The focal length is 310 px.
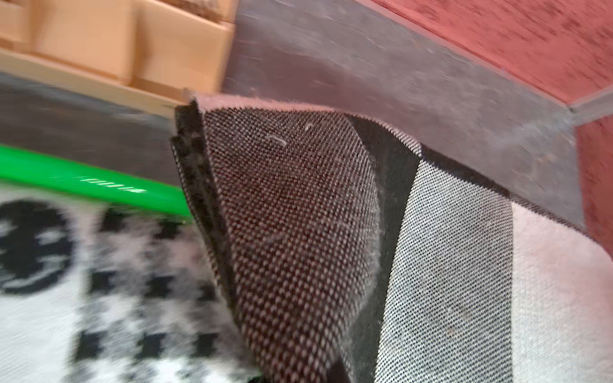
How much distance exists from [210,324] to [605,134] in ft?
2.936

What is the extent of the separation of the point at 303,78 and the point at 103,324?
0.341 metres

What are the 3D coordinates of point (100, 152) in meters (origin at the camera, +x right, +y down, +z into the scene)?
(-0.212, -0.038, 0.314)

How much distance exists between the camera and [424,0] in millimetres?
524

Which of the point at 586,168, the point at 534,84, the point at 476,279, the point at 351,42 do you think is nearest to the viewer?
the point at 476,279

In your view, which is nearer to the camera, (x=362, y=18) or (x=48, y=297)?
(x=48, y=297)

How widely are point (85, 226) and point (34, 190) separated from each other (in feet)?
0.137

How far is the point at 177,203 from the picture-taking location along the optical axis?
0.249 m

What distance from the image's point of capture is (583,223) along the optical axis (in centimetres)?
63.1

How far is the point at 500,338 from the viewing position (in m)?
0.178

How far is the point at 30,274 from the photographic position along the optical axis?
210 mm

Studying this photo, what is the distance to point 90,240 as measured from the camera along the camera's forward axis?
0.222 metres

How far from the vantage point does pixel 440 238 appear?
193 mm

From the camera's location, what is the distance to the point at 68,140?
0.305 meters

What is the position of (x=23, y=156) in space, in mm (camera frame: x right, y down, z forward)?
(-198, -23, 212)

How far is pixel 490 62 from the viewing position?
0.611 m

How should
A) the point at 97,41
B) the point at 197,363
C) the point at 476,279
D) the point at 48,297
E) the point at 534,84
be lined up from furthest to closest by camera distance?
the point at 534,84
the point at 97,41
the point at 197,363
the point at 48,297
the point at 476,279

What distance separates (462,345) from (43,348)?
0.881 ft

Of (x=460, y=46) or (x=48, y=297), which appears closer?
(x=48, y=297)

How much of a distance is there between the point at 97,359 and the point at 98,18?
285 mm

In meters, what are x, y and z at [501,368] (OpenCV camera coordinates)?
(0.105, 0.089, 0.171)

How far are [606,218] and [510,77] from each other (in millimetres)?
352

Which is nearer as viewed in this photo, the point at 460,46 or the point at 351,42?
the point at 351,42
